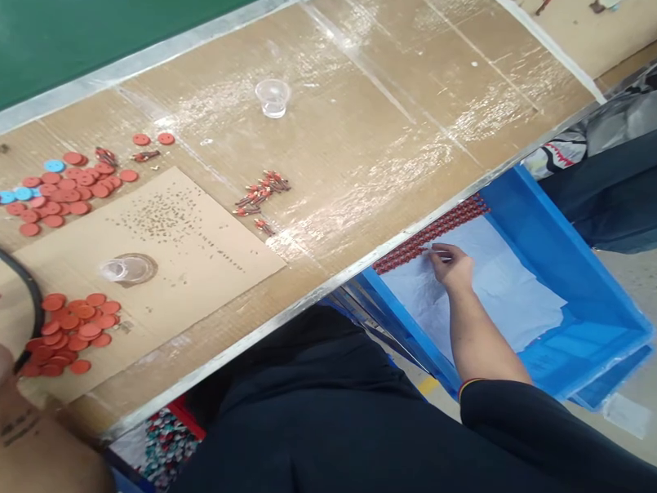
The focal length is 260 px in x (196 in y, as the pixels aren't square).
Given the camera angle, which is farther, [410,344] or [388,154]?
[410,344]

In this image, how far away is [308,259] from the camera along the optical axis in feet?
0.99

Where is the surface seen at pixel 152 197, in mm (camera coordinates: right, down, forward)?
(-196, -72, 274)

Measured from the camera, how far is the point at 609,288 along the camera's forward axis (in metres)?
0.56

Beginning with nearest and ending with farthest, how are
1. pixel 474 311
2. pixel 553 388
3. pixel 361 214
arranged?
pixel 361 214 → pixel 474 311 → pixel 553 388

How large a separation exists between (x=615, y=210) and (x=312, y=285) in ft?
2.23

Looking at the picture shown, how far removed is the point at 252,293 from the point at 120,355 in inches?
6.23

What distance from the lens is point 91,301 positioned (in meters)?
0.25

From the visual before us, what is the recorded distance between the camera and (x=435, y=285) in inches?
22.70

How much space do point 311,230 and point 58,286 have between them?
281mm

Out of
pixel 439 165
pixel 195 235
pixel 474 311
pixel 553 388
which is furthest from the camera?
pixel 553 388

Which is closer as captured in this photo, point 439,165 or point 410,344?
point 439,165

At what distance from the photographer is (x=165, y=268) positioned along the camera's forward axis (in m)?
0.27

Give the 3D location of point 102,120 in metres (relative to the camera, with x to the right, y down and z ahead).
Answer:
(-0.251, -0.185, 0.273)

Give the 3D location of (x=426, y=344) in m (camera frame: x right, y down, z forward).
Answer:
(0.164, 0.219, 0.435)

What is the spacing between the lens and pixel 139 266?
25.8cm

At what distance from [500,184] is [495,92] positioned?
0.24 m

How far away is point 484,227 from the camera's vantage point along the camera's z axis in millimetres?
620

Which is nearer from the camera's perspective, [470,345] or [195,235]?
[195,235]

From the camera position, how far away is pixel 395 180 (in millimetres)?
340

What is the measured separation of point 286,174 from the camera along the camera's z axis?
31.2 centimetres

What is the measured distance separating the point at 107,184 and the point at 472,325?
1.817ft

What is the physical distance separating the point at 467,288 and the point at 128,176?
22.02 inches
